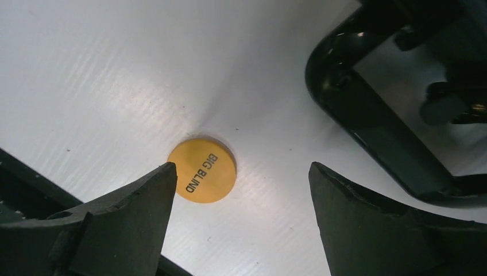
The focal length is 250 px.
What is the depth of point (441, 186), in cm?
14.4
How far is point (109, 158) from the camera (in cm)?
17.1
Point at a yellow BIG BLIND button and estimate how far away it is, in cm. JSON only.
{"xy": [201, 158], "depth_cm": 16.5}
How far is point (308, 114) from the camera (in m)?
0.15
